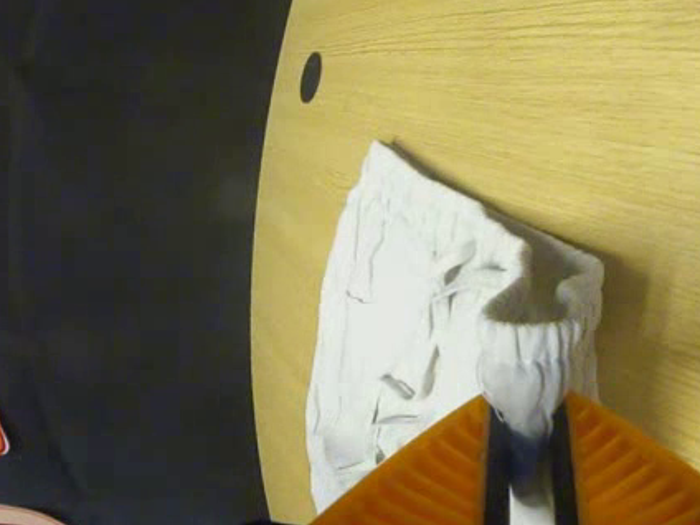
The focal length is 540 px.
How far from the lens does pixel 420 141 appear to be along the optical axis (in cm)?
31.3

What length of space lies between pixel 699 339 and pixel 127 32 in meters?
0.604

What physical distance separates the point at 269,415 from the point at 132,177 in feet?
1.202

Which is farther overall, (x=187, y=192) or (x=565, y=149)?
(x=187, y=192)

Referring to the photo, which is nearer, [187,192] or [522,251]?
[522,251]

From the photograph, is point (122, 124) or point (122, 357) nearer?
point (122, 124)

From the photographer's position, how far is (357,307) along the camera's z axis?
37.6cm

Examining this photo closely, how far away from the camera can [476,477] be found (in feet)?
0.348

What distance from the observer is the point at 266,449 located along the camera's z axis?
2.387 feet

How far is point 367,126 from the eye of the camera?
380 millimetres

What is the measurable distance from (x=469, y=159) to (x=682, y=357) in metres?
0.160

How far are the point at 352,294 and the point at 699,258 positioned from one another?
25.8 cm

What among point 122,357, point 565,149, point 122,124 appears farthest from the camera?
point 122,357

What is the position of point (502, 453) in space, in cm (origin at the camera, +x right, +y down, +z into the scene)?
(3.3, 5.4, 11.8)

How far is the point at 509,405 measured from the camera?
0.444 feet

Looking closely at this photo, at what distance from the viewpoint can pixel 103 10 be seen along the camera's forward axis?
478mm

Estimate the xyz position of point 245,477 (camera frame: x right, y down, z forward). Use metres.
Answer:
(-0.191, 0.389, 0.777)

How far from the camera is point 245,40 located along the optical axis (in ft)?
1.930

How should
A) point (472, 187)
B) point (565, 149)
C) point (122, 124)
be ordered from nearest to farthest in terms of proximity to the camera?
1. point (565, 149)
2. point (472, 187)
3. point (122, 124)

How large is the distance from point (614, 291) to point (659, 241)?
0.031 m

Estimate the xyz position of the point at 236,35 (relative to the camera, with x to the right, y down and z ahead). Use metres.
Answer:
(-0.154, -0.296, 0.580)

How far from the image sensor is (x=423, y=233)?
28.9 centimetres

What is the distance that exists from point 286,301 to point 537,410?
0.437 m
